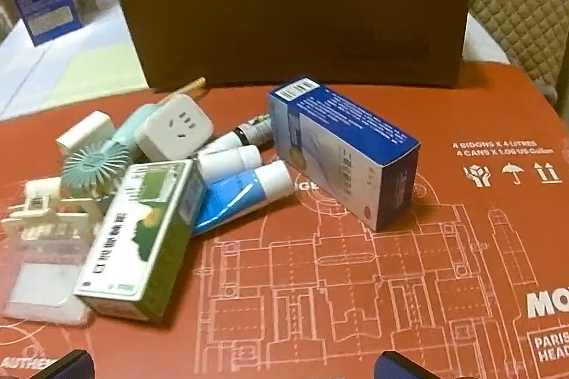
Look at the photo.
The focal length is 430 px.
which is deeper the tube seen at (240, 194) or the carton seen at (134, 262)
The tube.
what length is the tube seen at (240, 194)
2.8 inches.
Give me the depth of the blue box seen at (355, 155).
10.3 inches.
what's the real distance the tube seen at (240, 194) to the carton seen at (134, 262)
3.6 inches.
